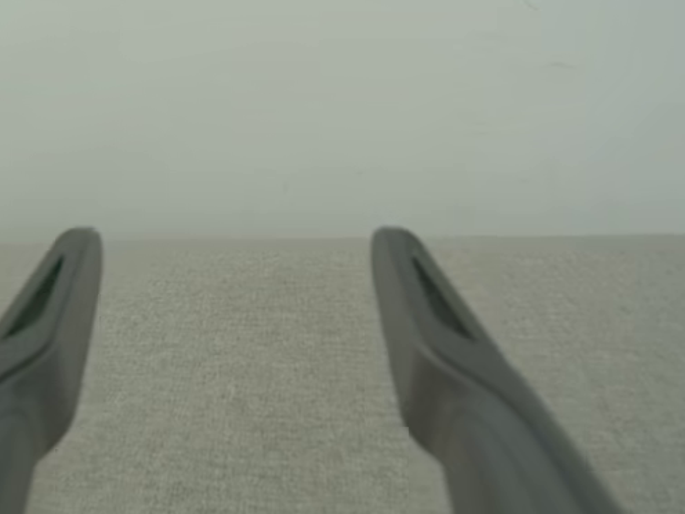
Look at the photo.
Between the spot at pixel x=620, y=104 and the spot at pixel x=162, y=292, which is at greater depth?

The spot at pixel x=620, y=104.

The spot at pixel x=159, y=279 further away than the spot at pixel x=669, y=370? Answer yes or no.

Yes.

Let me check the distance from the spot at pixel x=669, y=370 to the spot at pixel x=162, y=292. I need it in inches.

10 inches.

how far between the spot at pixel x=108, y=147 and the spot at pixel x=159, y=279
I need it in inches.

10 inches.

